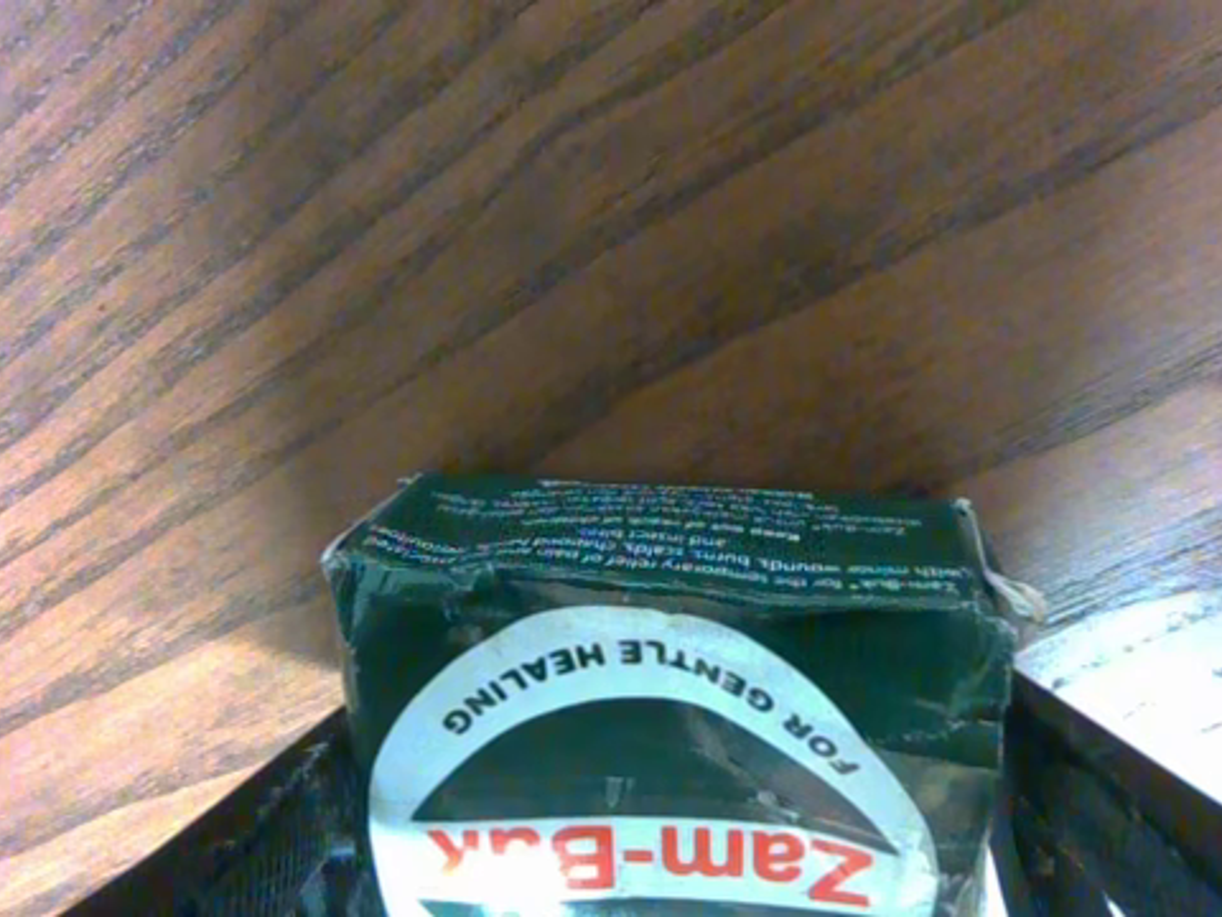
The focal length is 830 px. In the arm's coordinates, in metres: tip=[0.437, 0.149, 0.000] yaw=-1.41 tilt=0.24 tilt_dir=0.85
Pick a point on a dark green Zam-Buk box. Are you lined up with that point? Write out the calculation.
Dark green Zam-Buk box: at (675, 673)
Going straight down, the gripper lands at: (652, 758)
Gap right in the picture ≈ 0.005 m
Gap up in the picture ≈ 0.020 m
Picture right, in the arm's axes = (cos(yaw), sin(yaw)) = (cos(-1.41), sin(-1.41)) = (0.160, -0.987)
Picture up, in the arm's axes = (-sin(yaw), cos(yaw)) = (0.987, 0.160)
Move = gap right * picture right + gap up * picture up = 0.005 * (0.160, -0.987) + 0.020 * (0.987, 0.160) = (0.021, -0.002) m
Goal = tip + move = (0.437, 0.149) + (0.021, -0.002) = (0.458, 0.147) m
Distance to move = sqrt(0.021^2 + (-0.002)^2) = 0.021 m
Lined up (within 0.02 m)? 0.021 >= 0.02, so no
